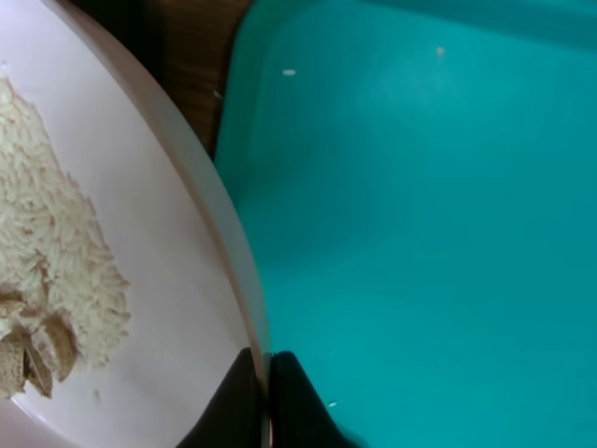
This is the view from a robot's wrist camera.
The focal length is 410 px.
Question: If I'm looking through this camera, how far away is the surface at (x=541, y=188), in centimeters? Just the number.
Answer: 21.2

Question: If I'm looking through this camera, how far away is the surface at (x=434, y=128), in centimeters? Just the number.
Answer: 20.3

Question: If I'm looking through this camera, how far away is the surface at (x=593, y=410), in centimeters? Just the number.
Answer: 26.1

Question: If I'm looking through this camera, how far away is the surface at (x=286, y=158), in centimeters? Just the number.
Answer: 21.0

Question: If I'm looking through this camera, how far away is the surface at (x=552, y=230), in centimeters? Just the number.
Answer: 21.9

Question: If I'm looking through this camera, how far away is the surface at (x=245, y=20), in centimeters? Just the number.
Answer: 18.5

